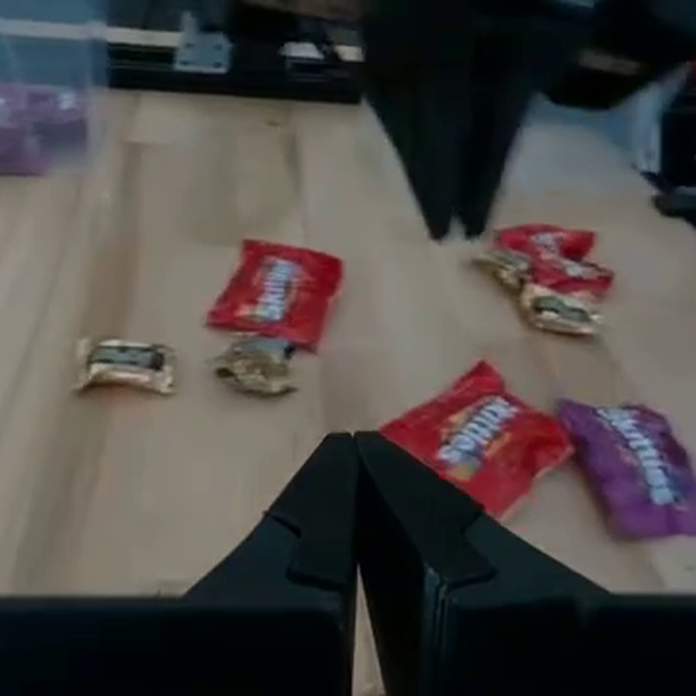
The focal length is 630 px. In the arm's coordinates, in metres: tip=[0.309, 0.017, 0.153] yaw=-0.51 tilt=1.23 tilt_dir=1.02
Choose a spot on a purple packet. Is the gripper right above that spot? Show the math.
Purple packet: pixel (660, 503)
Spot straight below the gripper: below the image
Offset right in the image ≈ 0.184 m
Offset up in the image ≈ 0.112 m
Image right, in the arm's axes = (cos(yaw), sin(yaw)) = (cos(-0.51), sin(-0.51)) = (0.873, -0.488)
Image up, in the arm's axes = (-sin(yaw), cos(yaw)) = (0.488, 0.873)
Move = offset right × image right + offset up × image up = 0.184 × (0.873, -0.488) + 0.112 × (0.488, 0.873) = (0.215, 0.008) m
Target = tip + move = (0.309, 0.017) + (0.215, 0.008) = (0.524, 0.025) m
Length of the move = √(0.215² + 0.008²) = 0.215 m
Lined up (within 0.02 m)? 0.215 ≥ 0.02, so no
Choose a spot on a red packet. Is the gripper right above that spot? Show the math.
Red packet: pixel (273, 302)
Spot straight below the gripper: below the image
Offset right in the image ≈ -0.007 m
Offset up in the image ≈ 0.236 m
Image right, in the arm's axes = (cos(yaw), sin(yaw)) = (cos(-0.51), sin(-0.51)) = (0.873, -0.488)
Image up, in the arm's axes = (-sin(yaw), cos(yaw)) = (0.488, 0.873)
Move = offset right × image right + offset up × image up = -0.007 × (0.873, -0.488) + 0.236 × (0.488, 0.873) = (0.109, 0.209) m
Target = tip + move = (0.309, 0.017) + (0.109, 0.209) = (0.418, 0.226) m
Length of the move = √(0.109² + 0.209²) = 0.236 m
Lined up (within 0.02 m)? 0.236 ≥ 0.02, so no
